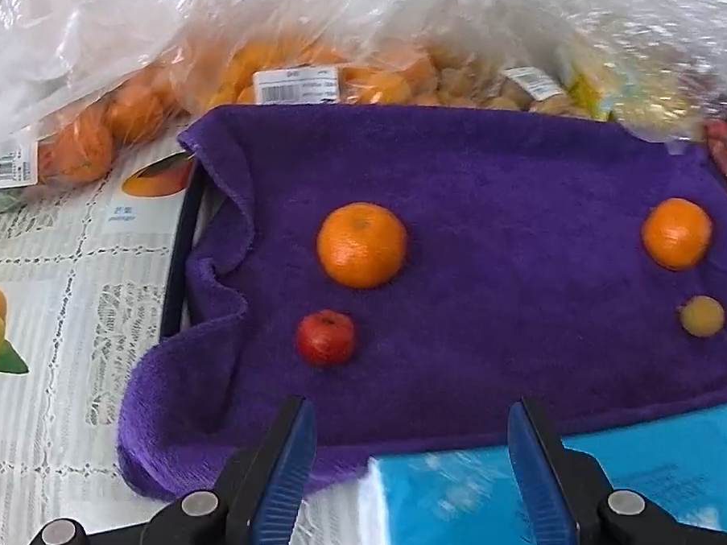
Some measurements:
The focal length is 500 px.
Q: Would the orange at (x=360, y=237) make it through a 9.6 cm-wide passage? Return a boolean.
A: true
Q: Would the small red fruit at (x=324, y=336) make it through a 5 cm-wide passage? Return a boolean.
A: true
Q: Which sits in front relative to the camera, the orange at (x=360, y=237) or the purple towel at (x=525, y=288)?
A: orange
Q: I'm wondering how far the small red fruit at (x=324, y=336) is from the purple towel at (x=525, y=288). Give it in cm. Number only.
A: 11.2
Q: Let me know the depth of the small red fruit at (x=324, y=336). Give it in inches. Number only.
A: 8.0
